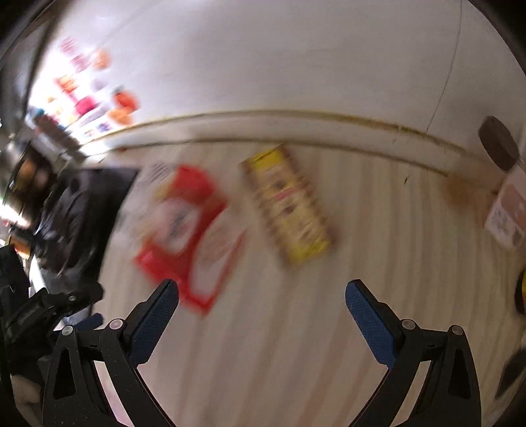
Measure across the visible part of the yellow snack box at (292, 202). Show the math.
Real span ≈ 7.2 cm
Endpoints: (264, 216), (314, 192)
Span in pixels = √((314 - 264)² + (216 - 192)²) = 55 px
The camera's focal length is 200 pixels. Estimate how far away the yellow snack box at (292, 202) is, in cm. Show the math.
Distance = focal length × real span / span in pixels = 200 × 7.2 / 55 = 26.2 cm
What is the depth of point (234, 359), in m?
0.206
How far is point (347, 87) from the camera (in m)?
0.193
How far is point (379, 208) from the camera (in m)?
0.230
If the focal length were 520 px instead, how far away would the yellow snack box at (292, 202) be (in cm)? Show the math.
Distance = focal length × real span / span in pixels = 520 × 7.2 / 55 = 68.1 cm
